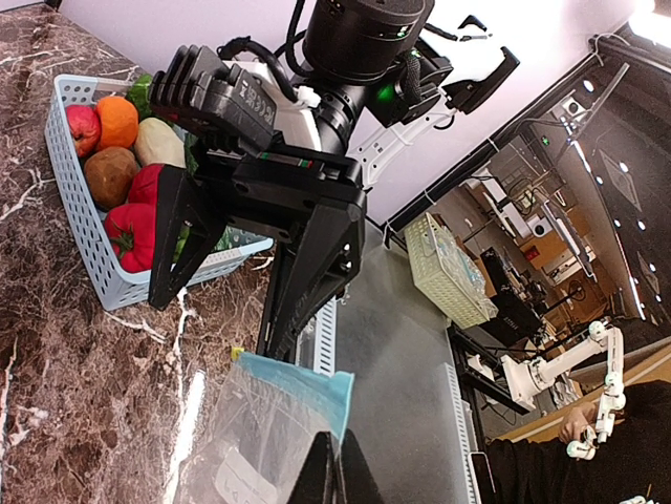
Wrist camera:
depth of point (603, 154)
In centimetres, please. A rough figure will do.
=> 383 cm
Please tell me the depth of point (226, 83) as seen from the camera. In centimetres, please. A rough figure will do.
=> 11 cm
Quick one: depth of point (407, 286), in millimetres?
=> 830 mm
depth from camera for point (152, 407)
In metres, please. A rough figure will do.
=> 0.29 m
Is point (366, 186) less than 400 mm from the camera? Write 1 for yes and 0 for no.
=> 0
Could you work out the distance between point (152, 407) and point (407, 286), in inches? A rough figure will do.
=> 26 in
